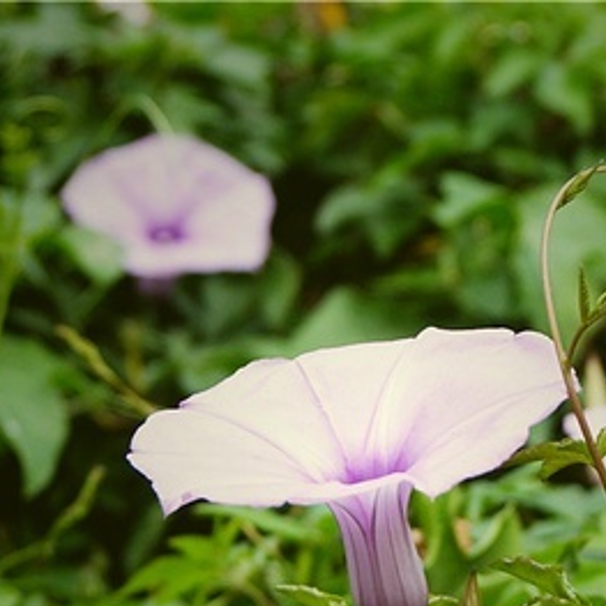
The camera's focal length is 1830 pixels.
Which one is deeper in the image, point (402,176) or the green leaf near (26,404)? Point (402,176) is the more distant one.
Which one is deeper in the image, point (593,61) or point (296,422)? Point (593,61) is the more distant one.
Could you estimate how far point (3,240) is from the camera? Roughly 466 mm.
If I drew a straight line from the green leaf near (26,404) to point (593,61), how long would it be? They're about 201 mm apart.
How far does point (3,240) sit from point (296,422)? ~220 mm
